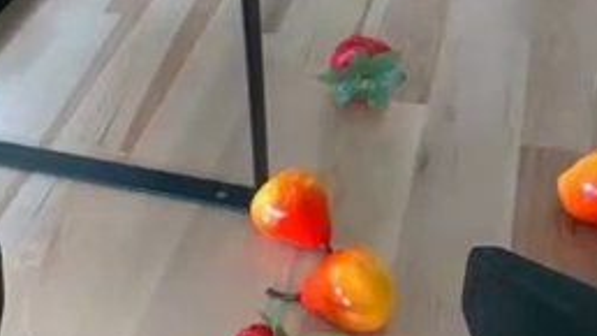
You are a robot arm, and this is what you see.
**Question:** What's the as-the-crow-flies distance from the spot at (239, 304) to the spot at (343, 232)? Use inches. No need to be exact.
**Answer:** 2

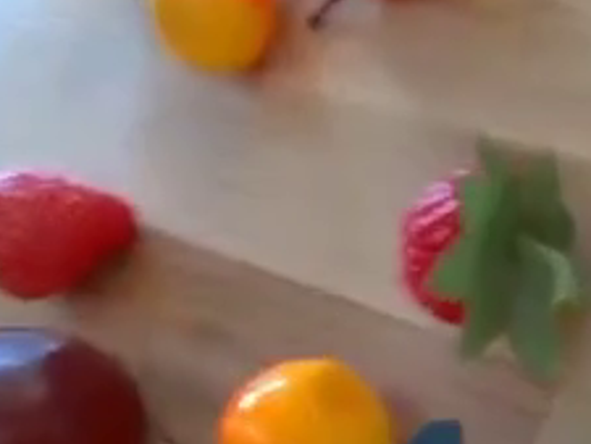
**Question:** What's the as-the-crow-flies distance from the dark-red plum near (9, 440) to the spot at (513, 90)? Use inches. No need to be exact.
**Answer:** 5

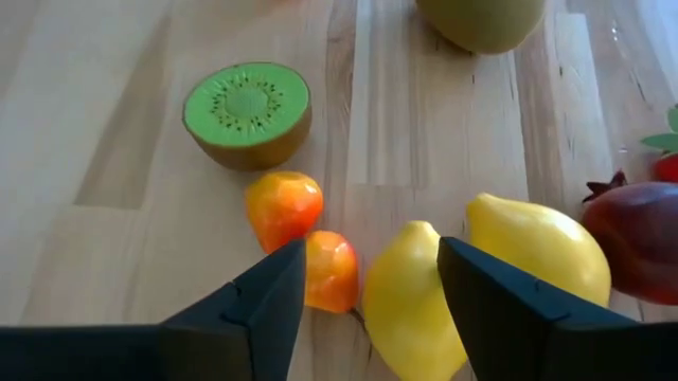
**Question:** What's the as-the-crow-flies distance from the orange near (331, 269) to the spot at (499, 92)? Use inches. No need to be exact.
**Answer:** 5

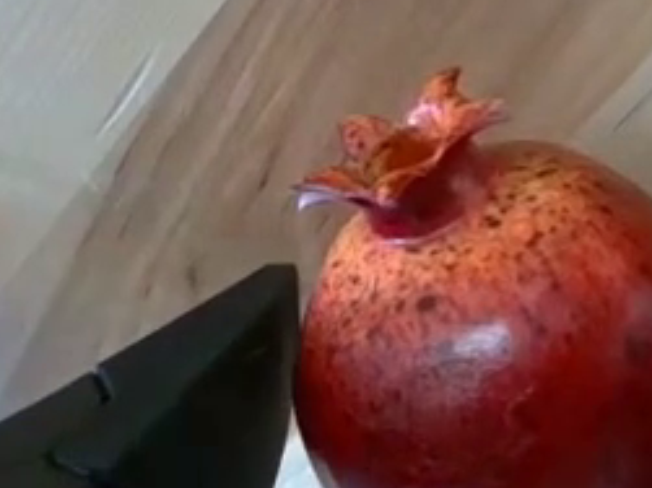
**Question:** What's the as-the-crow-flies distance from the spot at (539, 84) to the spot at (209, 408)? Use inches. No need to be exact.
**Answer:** 2

